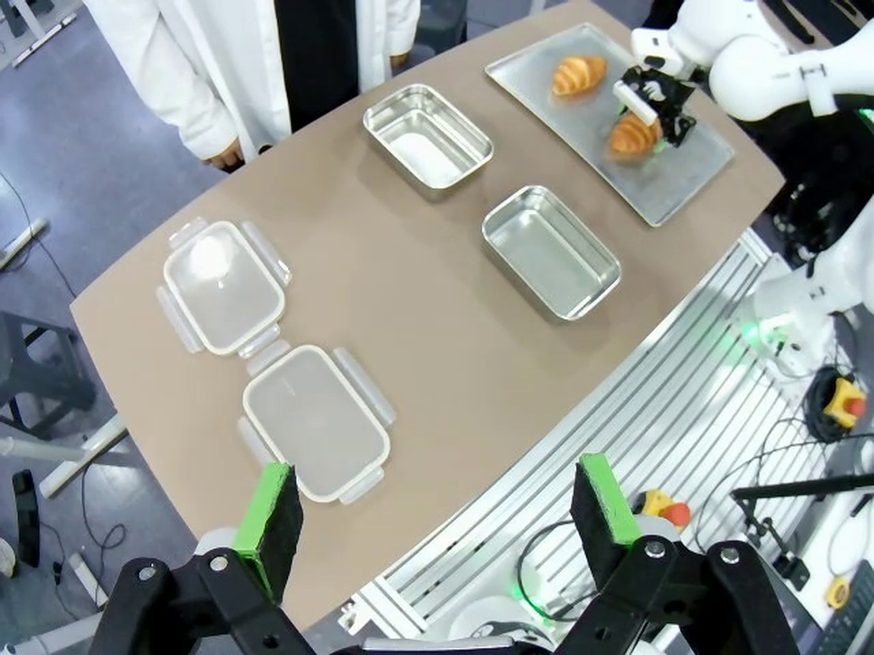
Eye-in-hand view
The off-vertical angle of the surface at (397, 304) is 90°.
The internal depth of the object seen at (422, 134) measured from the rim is 5.1 cm.
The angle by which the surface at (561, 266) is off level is 3°.
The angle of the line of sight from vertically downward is 17°.
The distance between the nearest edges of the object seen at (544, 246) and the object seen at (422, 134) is 6.2 cm.
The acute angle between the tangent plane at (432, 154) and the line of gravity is 89°.
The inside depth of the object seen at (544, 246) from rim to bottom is 4.9 cm.
